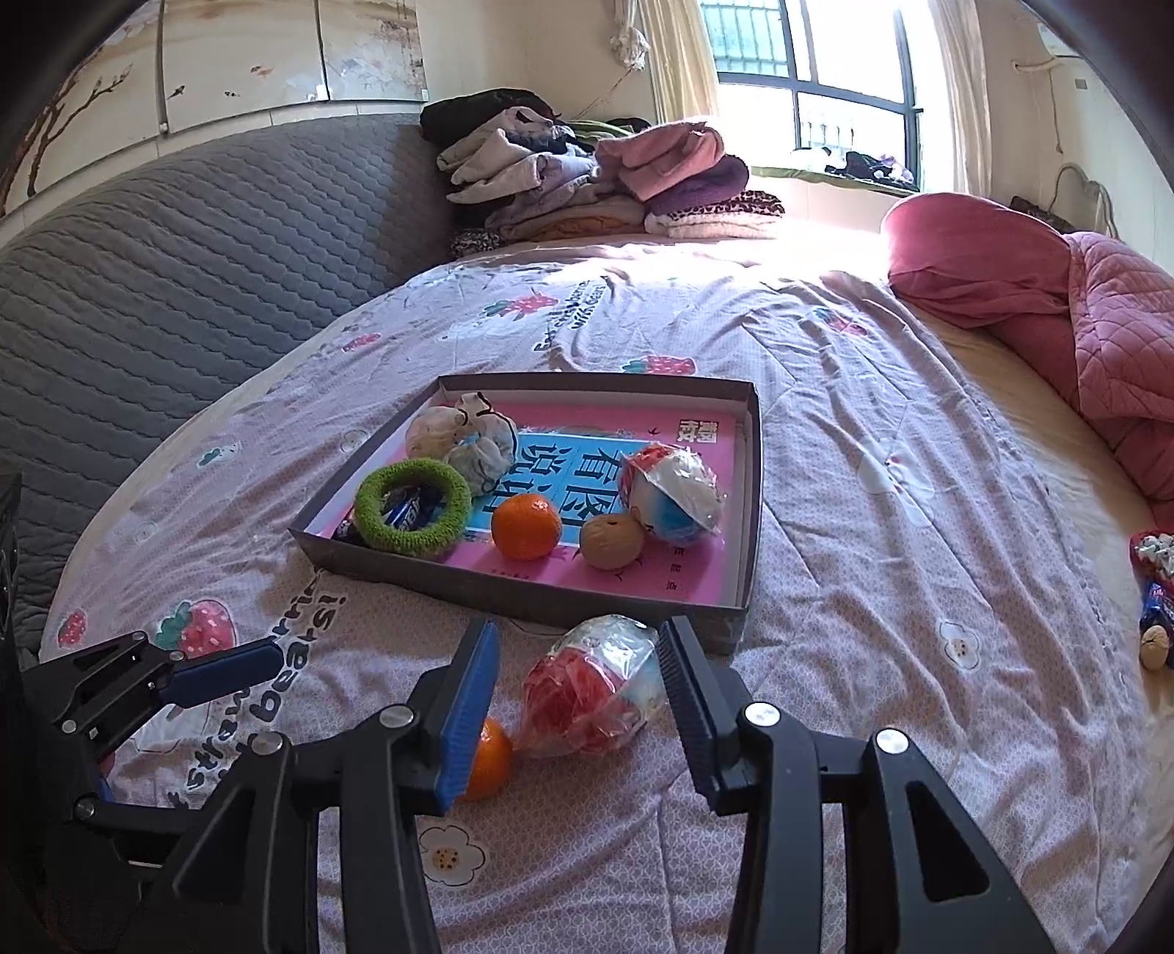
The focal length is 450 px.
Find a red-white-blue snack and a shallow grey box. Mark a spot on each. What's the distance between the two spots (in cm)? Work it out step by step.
Red-white-blue snack: pixel (670, 492), depth: about 22.5 cm
Shallow grey box: pixel (548, 604), depth: about 21.7 cm
Gap across the image: about 8.2 cm
Depth gap = 22.5 - 21.7 = 0.8 cm
Total distance = sqrt(gap across the image^2 + depth gap^2) = sqrt(8.2^2 + 0.8^2) = 8.2 cm
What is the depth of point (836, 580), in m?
0.219
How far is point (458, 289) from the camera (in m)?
0.740
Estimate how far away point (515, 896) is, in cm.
12.8
